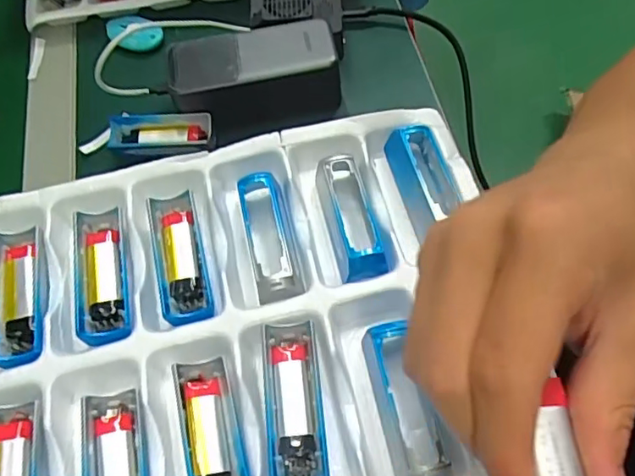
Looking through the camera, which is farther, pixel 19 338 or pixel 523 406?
pixel 19 338

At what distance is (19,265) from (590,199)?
1.018 feet

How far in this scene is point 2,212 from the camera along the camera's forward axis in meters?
0.354

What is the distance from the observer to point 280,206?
0.351 metres

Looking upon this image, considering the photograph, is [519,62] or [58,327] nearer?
[58,327]

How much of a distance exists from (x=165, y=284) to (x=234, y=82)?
0.172m

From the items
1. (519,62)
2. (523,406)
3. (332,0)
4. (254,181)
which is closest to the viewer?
(523,406)

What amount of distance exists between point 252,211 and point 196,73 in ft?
0.413

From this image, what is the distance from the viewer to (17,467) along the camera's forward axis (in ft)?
0.952

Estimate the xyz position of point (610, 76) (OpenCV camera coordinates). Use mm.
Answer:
(174, -96, 332)

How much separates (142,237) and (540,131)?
4.054 ft

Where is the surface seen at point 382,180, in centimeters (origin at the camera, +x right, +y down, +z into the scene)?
(4.1, -3.7, 36.2)

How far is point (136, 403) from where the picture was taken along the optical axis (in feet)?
0.978

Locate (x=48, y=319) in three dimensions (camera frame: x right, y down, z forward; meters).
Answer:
(-0.150, 0.045, 0.324)

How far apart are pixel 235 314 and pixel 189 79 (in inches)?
7.75

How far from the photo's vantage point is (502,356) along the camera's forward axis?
151mm

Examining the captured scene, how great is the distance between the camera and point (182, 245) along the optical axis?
0.337 meters

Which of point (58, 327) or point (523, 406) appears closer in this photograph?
point (523, 406)

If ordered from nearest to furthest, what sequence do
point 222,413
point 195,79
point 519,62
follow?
point 222,413 < point 195,79 < point 519,62

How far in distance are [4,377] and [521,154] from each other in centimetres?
129.8

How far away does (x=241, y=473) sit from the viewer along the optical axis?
0.923 feet

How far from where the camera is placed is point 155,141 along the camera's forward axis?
44.5cm

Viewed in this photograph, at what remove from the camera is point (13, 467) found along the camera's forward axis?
11.41 inches
